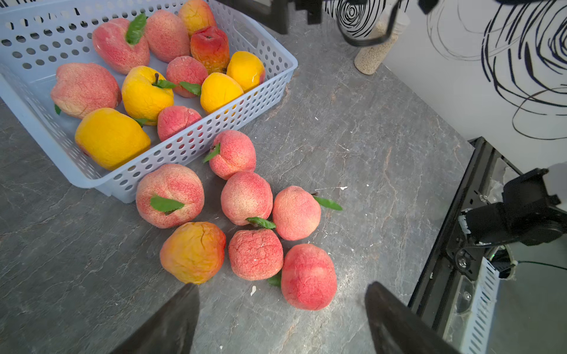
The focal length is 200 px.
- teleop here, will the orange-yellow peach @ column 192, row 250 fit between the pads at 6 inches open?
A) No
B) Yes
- B)
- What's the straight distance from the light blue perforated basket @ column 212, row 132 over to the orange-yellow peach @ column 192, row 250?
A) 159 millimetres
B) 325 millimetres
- A)
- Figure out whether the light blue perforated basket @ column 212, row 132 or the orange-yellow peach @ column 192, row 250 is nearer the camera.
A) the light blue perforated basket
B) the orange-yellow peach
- B)
